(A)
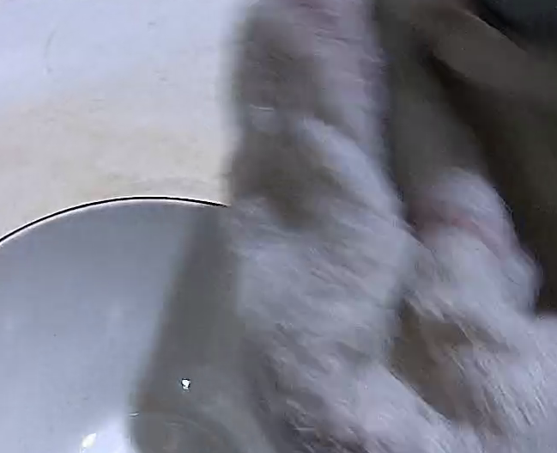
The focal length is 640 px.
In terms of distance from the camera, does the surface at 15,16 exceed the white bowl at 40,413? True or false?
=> true
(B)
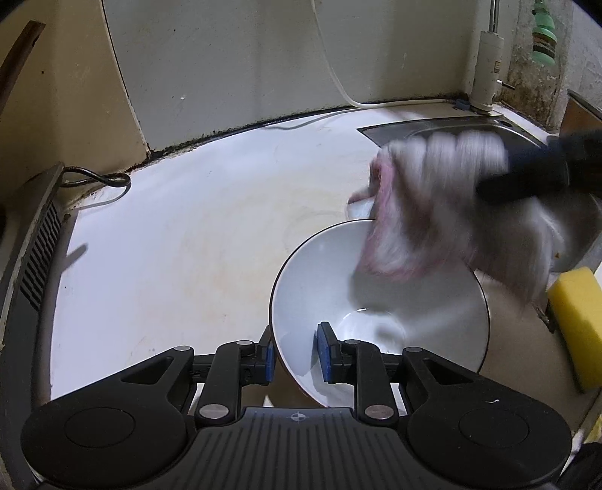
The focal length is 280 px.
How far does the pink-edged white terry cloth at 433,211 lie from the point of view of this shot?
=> 13.6 cm
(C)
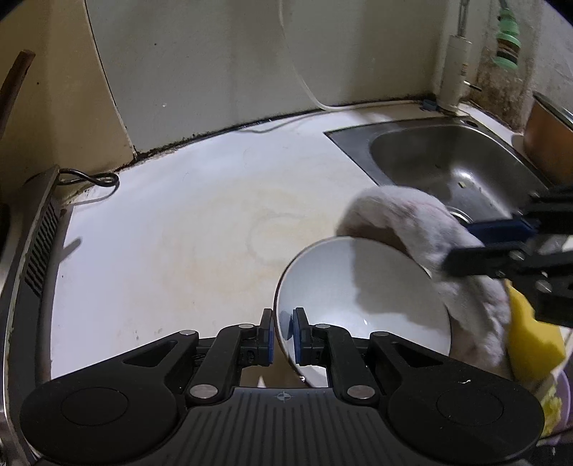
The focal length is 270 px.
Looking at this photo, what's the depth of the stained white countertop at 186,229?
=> 29.3 cm
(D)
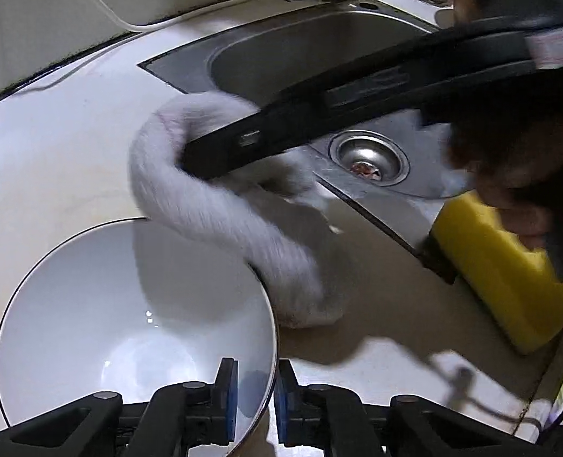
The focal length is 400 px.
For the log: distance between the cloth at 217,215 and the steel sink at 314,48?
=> 46.1 cm
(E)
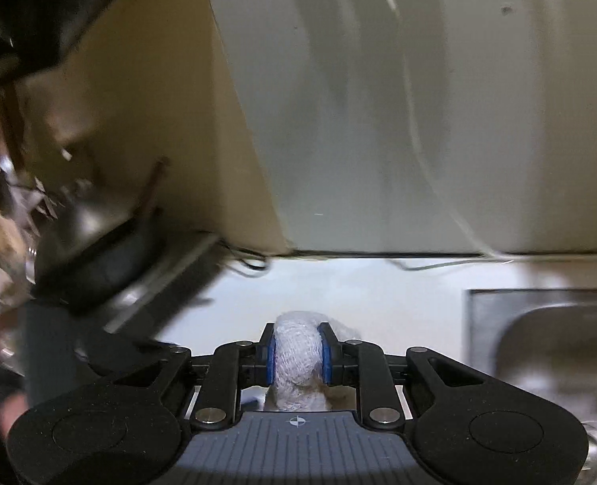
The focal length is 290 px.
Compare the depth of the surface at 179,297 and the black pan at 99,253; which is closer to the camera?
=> the black pan at 99,253
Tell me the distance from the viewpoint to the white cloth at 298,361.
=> 10.7 cm
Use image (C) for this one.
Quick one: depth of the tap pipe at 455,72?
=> 39.1 cm
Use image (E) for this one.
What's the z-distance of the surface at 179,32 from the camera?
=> 40.0 cm
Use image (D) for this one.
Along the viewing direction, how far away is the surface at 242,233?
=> 16.4 cm
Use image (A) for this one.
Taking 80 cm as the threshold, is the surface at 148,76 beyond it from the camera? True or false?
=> false
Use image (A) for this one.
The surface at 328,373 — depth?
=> 9.1 cm
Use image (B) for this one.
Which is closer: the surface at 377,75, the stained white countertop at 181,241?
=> the stained white countertop at 181,241
